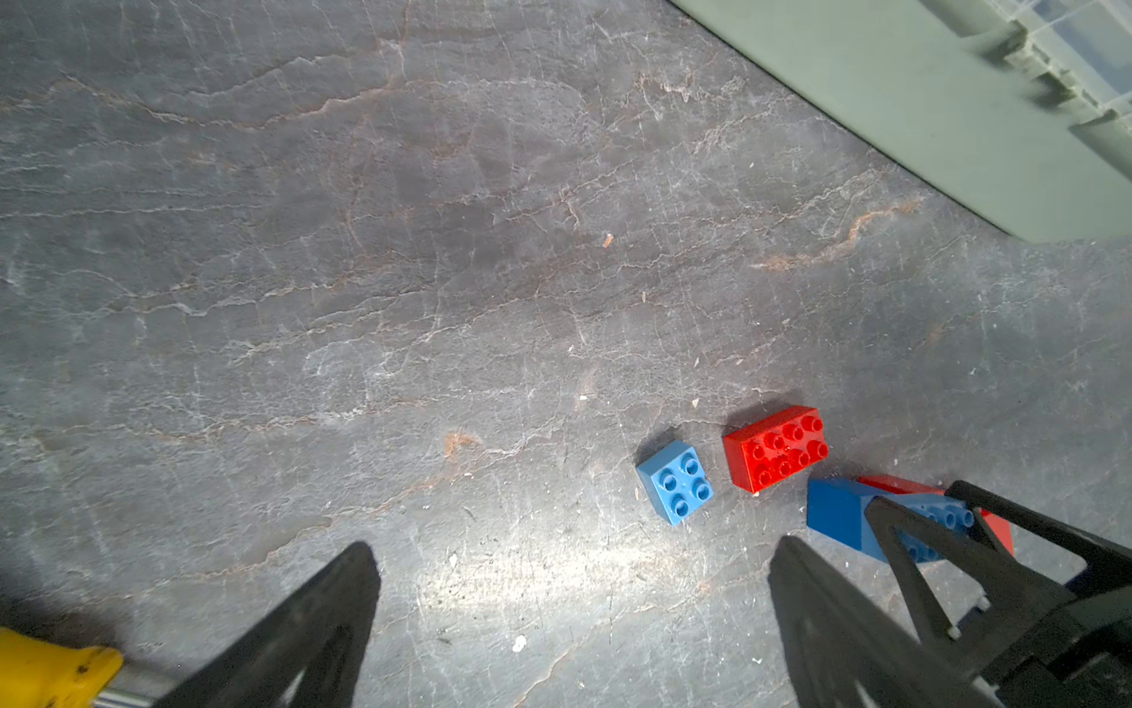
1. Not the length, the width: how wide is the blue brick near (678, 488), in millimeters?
Something like 36 millimeters.
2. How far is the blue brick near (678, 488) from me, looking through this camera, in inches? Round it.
About 9 inches.
